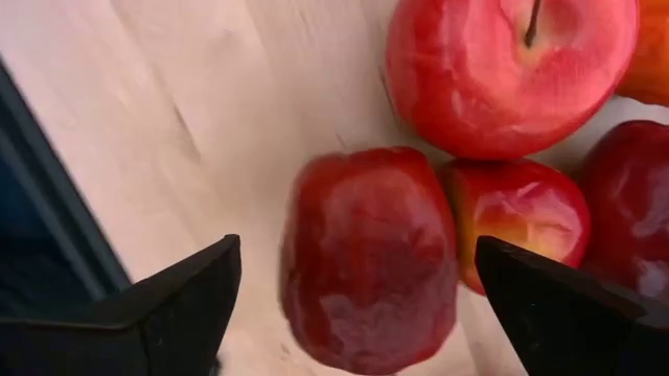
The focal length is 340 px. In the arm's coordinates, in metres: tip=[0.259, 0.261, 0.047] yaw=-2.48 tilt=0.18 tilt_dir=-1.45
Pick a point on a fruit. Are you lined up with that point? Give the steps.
Fruit: at (370, 264)
Where the gripper would land: (365, 246)
Error right in the image ~ 0.001 m
Error up in the image ~ -0.004 m
Image right, in the arm's axes = (cos(yaw), sin(yaw)) = (cos(-2.48), sin(-2.48)) = (-0.789, -0.614)
Image up, in the arm's axes = (-sin(yaw), cos(yaw)) = (0.614, -0.789)
Move = error right * image right + error up * image up = 0.001 * (-0.789, -0.614) + (-0.004) * (0.614, -0.789) = (-0.003, 0.003) m
Goal = tip + move = (0.259, 0.261) + (-0.003, 0.003) = (0.256, 0.264) m
Distance to move = sqrt((-0.003)**2 + 0.003**2) = 0.004 m
Lined up (within 0.02 m)? 0.004 < 0.02, so yes
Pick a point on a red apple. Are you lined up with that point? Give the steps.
Red apple: at (505, 74)
Where the gripper would land: (365, 246)
Error right in the image ~ 0.040 m
Error up in the image ~ 0.053 m
Image right, in the arm's axes = (cos(yaw), sin(yaw)) = (cos(-2.48), sin(-2.48)) = (-0.789, -0.614)
Image up, in the arm's axes = (-sin(yaw), cos(yaw)) = (0.614, -0.789)
Move = error right * image right + error up * image up = 0.040 * (-0.789, -0.614) + 0.053 * (0.614, -0.789) = (0.001, -0.066) m
Goal = tip + move = (0.259, 0.261) + (0.001, -0.066) = (0.260, 0.195) m
Distance to move = sqrt(0.001**2 + (-0.066)**2) = 0.066 m
Lined up (within 0.02 m)? 0.066 >= 0.02, so no
